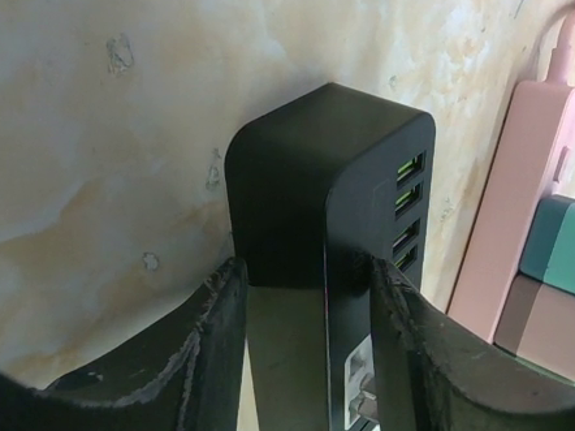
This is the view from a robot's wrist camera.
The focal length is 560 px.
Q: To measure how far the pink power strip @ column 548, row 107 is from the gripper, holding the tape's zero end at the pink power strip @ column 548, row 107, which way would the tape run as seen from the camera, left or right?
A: left
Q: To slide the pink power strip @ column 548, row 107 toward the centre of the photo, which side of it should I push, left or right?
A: right
